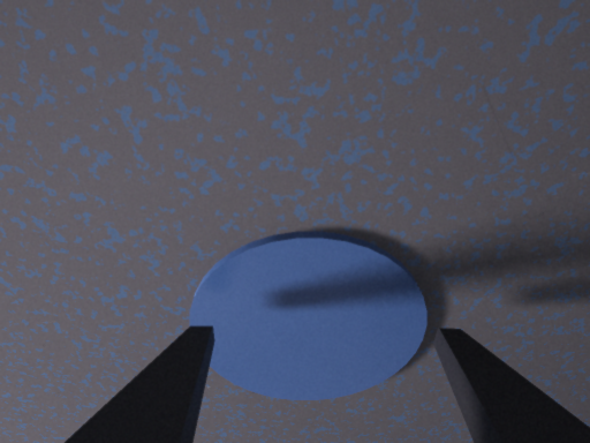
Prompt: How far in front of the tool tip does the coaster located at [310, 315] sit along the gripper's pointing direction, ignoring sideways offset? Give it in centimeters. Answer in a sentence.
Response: Only counting the approach direction, the coaster located at [310, 315] is forward of the fingertip plane by 1.1 cm.

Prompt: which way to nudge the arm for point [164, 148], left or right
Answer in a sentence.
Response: The lateral correction needed for point [164, 148] is to the left.

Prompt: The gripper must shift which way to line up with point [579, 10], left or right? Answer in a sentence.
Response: With the gripper as reference, point [579, 10] sits to the right.

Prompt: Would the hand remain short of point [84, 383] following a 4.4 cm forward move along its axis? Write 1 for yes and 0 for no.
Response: 0

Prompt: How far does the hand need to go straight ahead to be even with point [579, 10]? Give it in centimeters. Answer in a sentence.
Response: Looking down the gripper's axis, the fingertips are behind point [579, 10] by 0.8 cm.

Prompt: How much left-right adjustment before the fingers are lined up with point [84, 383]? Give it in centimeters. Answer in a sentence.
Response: The left-right offset of point [84, 383] with respect to the end effector is 10.8 cm left.

